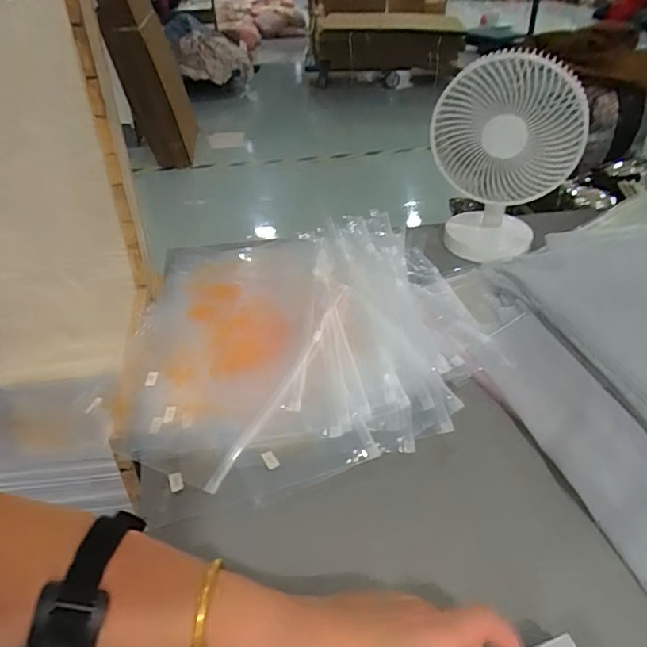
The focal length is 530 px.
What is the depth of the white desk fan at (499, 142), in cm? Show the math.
Edges: (510, 49), (508, 259)
Actual size ≈ 27.8 cm
Size in pixels = √((510 - 508)² + (259 - 49)²) = 210 px
Distance from the camera = focal length × actual size / size in pixels = 530 × 27.8 / 210 = 70.2 cm
